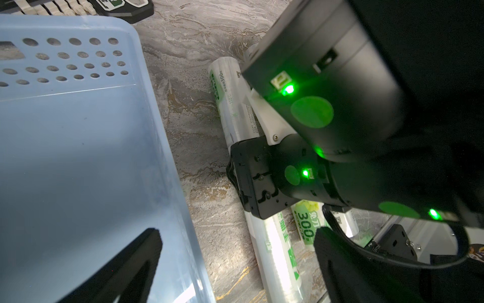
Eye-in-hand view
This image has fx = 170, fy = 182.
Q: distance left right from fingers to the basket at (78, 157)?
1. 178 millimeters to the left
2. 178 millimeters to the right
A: 1. 178 millimeters to the left
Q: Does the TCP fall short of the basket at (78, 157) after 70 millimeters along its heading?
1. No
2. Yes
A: 2. Yes
